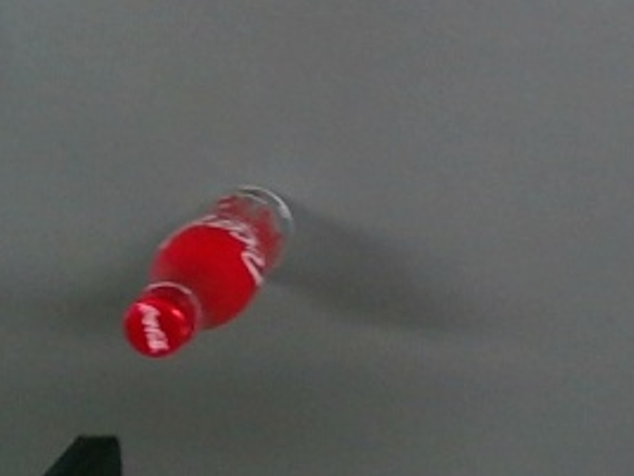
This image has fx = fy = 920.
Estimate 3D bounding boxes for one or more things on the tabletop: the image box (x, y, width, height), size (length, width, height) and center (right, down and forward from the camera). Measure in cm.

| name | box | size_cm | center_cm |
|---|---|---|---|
| red soda bottle | [123, 187, 170, 171] | [4.7, 4.1, 18.1] | [-4.6, 0.7, 49.1] |

